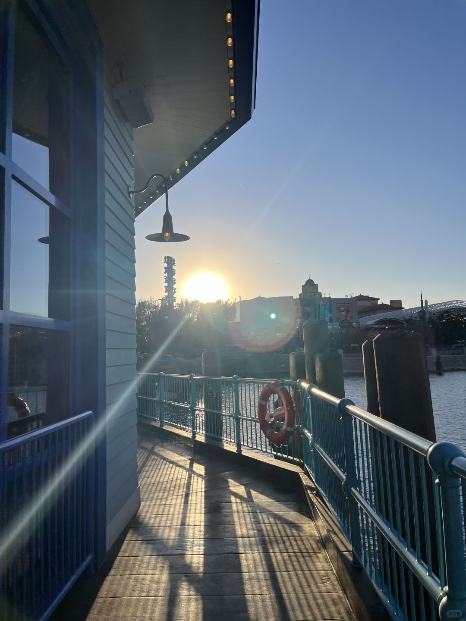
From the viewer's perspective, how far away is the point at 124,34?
3.76 m

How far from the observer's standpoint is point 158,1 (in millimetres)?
3404

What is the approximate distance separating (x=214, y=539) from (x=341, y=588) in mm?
1206

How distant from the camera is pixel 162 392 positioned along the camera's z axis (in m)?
9.62

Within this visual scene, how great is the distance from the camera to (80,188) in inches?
136

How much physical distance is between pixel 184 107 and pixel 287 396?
11.1ft

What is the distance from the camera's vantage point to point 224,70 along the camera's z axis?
4246 mm

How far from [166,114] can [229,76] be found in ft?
3.42

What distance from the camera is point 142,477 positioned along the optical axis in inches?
241

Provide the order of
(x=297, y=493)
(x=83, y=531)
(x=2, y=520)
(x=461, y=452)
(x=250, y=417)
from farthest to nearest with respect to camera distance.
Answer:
(x=250, y=417)
(x=297, y=493)
(x=83, y=531)
(x=2, y=520)
(x=461, y=452)

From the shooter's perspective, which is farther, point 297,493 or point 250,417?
point 250,417

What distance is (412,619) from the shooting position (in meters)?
1.79

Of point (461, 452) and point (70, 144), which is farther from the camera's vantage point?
point (70, 144)

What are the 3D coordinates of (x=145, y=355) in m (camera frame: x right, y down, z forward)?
(-2.56, 1.30, 13.55)

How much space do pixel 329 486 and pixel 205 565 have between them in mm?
1118

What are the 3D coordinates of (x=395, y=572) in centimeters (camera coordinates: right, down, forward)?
(73, 118, 208)

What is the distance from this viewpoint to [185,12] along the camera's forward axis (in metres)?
3.53

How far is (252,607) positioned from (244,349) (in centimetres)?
6463

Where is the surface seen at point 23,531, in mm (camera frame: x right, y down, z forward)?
(-946, 999, 2100)

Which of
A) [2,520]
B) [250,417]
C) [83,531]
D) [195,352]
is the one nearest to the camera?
[2,520]

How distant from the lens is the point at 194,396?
8281mm

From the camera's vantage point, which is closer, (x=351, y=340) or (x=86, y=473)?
(x=86, y=473)

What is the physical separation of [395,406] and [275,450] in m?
4.01
